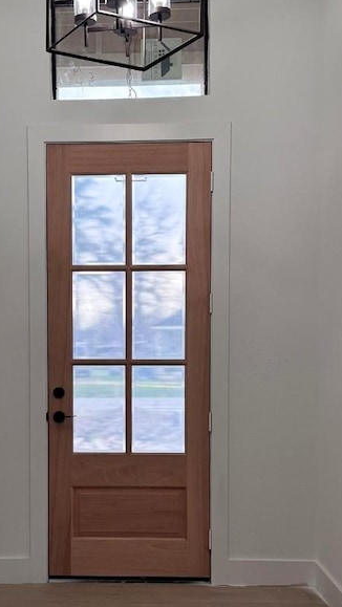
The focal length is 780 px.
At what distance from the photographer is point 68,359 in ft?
13.4

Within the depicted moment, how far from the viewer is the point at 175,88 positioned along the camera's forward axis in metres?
4.21

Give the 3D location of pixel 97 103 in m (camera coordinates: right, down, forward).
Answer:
(-0.39, -1.03, 4.12)

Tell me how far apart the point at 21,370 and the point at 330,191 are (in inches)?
70.6

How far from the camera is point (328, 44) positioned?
159 inches

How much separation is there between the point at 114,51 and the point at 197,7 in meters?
0.53

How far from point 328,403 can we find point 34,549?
5.58 ft

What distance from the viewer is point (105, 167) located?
4.12 m

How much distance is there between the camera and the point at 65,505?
4.00m

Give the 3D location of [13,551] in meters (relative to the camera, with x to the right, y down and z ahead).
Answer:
(-0.84, 1.32, 3.98)

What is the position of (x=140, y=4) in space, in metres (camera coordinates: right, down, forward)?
(-0.13, -1.23, 3.36)

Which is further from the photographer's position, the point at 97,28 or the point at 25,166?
the point at 25,166

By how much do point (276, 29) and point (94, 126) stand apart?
3.38 feet

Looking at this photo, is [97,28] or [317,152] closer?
[97,28]

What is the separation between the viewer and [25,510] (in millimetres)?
3992

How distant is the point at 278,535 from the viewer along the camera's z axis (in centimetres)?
402

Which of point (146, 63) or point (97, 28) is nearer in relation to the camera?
point (97, 28)

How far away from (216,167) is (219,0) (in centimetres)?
83

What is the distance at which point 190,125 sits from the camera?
13.5 ft

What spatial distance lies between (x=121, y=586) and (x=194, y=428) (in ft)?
2.99

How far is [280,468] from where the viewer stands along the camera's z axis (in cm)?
404
